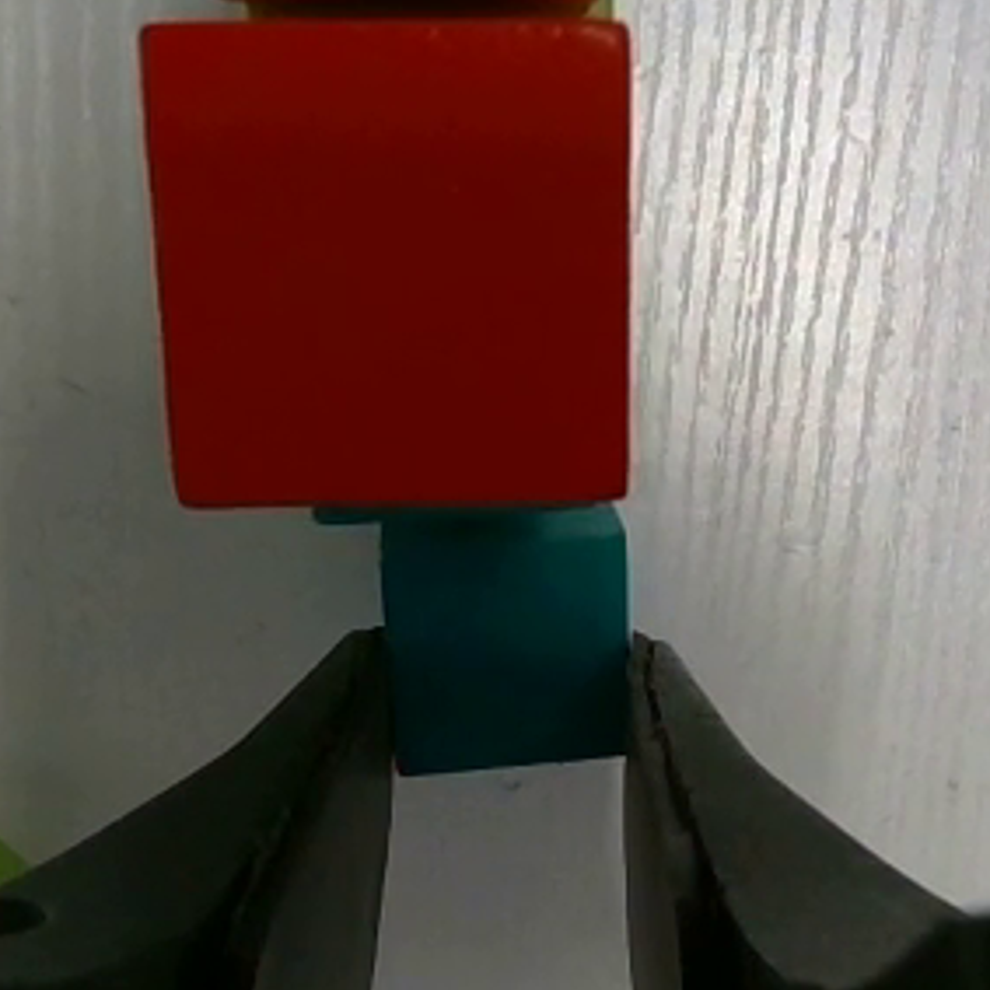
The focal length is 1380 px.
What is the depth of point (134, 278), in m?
0.158
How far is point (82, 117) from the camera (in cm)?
15.5
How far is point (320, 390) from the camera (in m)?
0.073
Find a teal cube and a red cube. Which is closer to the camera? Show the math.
Teal cube: pixel (512, 603), depth ≈ 13.8 cm
Red cube: pixel (386, 201), depth ≈ 7.1 cm
Compare the depths: 7.1 < 13.8
Closer: red cube
